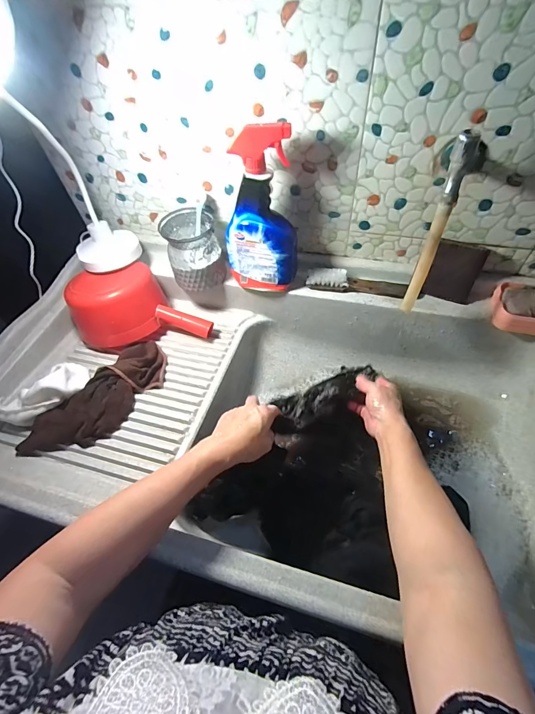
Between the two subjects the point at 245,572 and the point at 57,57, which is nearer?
the point at 245,572

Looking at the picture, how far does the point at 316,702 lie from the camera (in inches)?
8.51

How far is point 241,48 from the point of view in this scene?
17.38 inches

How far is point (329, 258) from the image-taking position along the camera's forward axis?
66.0cm

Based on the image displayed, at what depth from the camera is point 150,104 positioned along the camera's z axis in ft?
1.733

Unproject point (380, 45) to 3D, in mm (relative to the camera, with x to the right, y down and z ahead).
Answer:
(137, -376, 405)

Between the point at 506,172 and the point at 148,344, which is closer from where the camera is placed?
the point at 506,172

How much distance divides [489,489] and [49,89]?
0.963 meters

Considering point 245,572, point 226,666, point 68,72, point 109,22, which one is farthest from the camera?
point 68,72

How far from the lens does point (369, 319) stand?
0.647 metres

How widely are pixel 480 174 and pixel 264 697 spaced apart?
0.635 m

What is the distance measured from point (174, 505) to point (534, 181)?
640 mm

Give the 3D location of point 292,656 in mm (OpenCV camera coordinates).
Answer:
(20, 229, 257)

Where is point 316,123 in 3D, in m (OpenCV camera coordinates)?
(0.072, -0.340, 0.489)

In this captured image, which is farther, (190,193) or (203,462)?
(190,193)

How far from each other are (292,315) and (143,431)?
1.175ft

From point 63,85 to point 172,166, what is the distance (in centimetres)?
18.8

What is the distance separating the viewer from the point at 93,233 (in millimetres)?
695

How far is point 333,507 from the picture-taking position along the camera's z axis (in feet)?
1.750

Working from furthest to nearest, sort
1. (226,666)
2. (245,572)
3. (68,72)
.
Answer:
(68,72) > (245,572) > (226,666)

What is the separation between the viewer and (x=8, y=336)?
1.954 feet

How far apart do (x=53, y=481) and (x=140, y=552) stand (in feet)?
0.730

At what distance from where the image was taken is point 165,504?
363 mm
